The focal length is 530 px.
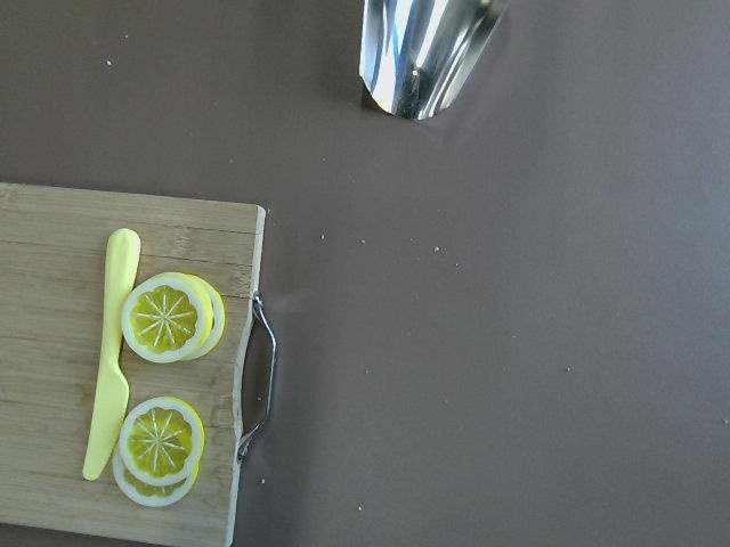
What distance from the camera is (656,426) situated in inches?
14.11

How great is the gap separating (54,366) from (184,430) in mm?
105

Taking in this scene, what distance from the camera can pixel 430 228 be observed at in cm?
37.3

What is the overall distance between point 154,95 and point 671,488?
45.8 cm

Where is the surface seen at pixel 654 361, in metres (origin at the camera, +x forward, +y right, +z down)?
(0.360, 0.197, 0.062)

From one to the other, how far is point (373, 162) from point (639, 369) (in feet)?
0.765

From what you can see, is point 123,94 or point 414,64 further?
point 123,94

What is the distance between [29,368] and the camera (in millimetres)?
369

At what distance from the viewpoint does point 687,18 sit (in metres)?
0.367

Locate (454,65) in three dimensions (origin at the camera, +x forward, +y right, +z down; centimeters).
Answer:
(35.6, 6.0, -14.0)

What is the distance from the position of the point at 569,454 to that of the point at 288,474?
0.196 metres

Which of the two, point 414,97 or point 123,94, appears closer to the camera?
point 414,97

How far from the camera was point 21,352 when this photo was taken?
370mm

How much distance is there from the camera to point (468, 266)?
370 millimetres

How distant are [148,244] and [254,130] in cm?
11.1

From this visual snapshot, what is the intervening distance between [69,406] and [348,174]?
254 millimetres

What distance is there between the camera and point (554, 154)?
1.211ft

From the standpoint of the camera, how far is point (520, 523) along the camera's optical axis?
36.1 centimetres

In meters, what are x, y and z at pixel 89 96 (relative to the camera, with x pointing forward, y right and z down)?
(0.392, -0.206, -0.131)

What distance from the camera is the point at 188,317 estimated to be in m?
0.352

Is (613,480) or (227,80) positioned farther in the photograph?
(227,80)
